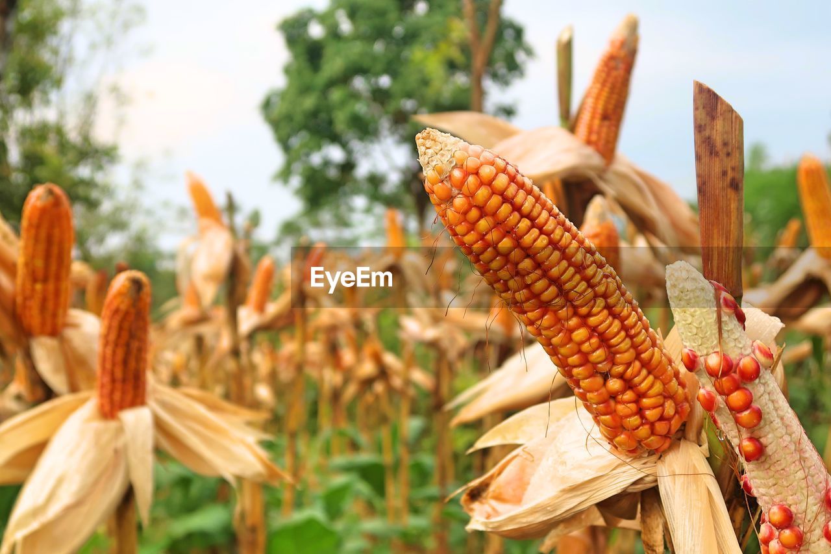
> Which is farther away in this picture, the dry brown leaf at 554,480 or the dried corn husk at 584,165? Tell me briefly.
The more distant is the dried corn husk.
> How far into the scene is the corn cob at 558,291, counting from the camera? Answer in centimeters. A rough figure will do. Tell me briefly.
43 centimeters or so.
> The corn cob at 558,291 — how wide is it in reality? Answer in centimeters. A rough figure will do. Tell me briefly.
My estimate is 4 centimeters.
> Determine the length of the corn cob at 558,291. Answer in centimeters. A rough figure will do. Tell me briefly.
It's 17 centimeters long.
